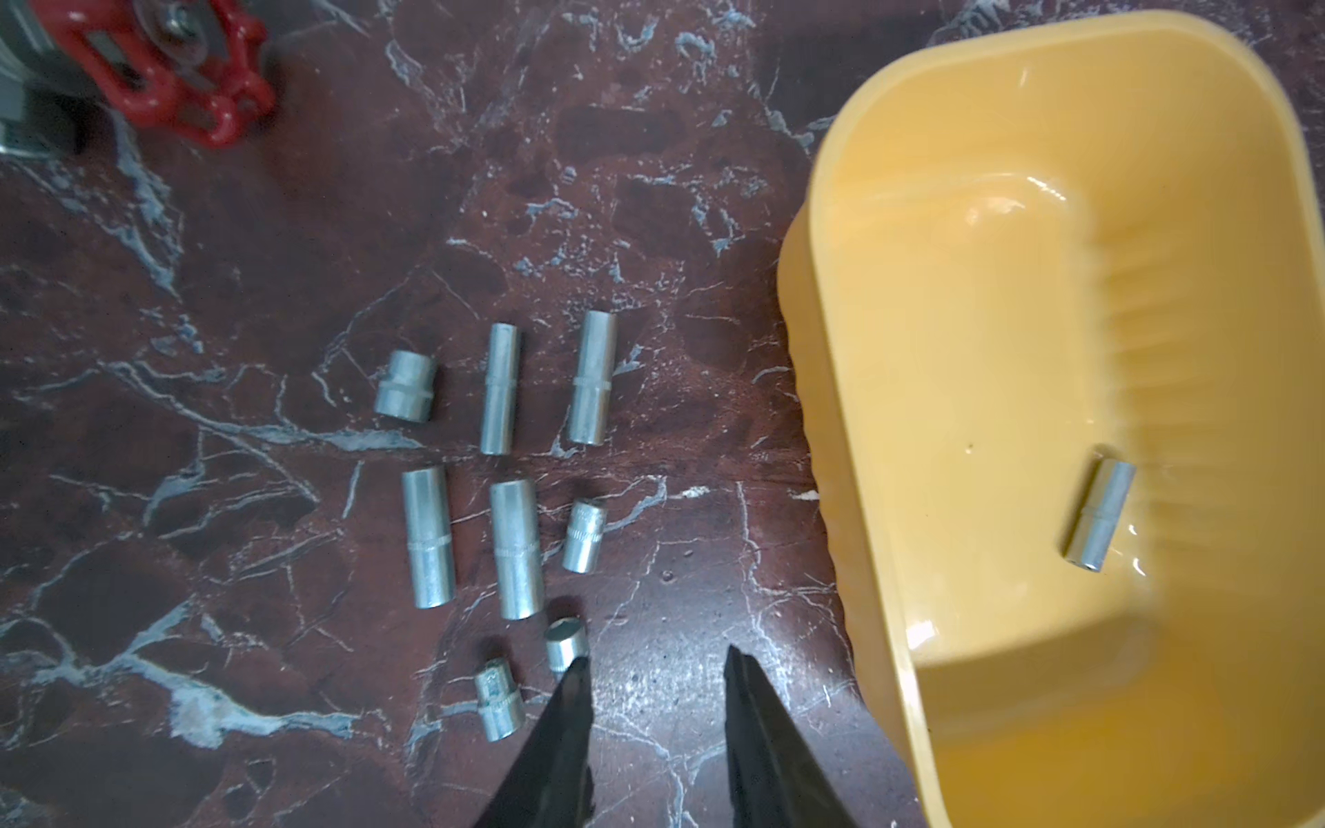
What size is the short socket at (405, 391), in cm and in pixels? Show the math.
Real size: about 2.3 cm
Edge pixels: (400, 418), (414, 353)
Size in pixels = sqrt((414 - 400)^2 + (418 - 353)^2) = 66 px
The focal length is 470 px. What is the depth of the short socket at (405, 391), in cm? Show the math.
Distance = focal length * real size / size in pixels = 470 * 2.3 / 66 = 16.4 cm
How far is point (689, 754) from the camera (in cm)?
19.2
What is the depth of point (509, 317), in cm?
18.7
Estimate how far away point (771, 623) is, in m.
0.196
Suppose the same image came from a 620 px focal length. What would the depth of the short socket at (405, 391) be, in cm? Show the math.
Distance = focal length * real size / size in pixels = 620 * 2.3 / 66 = 21.6 cm
